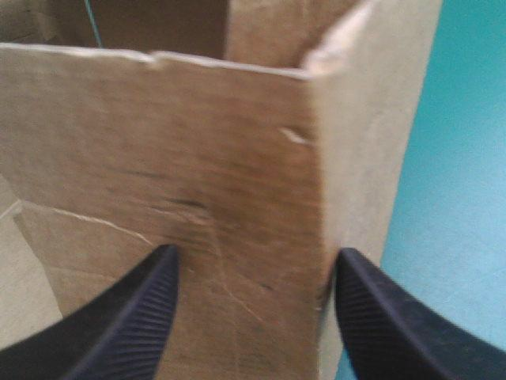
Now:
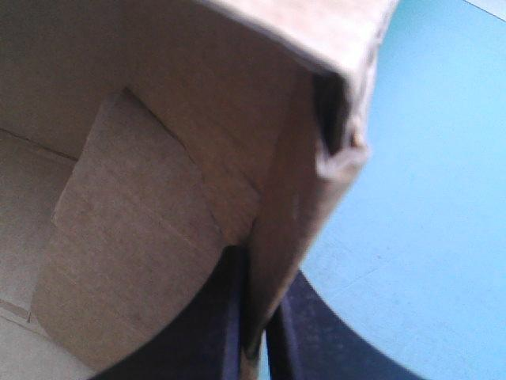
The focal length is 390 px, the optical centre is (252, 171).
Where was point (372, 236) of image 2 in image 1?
out of view
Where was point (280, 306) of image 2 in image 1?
on the gripper
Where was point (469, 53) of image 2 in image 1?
out of view
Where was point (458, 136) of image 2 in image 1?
out of view
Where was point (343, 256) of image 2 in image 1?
[469, 242]
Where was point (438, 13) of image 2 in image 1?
out of view
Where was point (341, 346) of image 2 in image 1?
on the gripper
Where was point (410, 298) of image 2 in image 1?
out of view
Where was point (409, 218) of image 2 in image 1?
out of view
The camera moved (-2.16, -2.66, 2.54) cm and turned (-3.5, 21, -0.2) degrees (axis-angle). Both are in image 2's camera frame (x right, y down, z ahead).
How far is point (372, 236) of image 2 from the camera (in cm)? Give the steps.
In image 1: out of view, so can't triangulate
Depth by eye ≈ 26.4 cm
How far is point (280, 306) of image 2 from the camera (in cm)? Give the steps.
In image 1: it moves with the camera, so can't triangulate
Depth by eye ≈ 8.5 cm
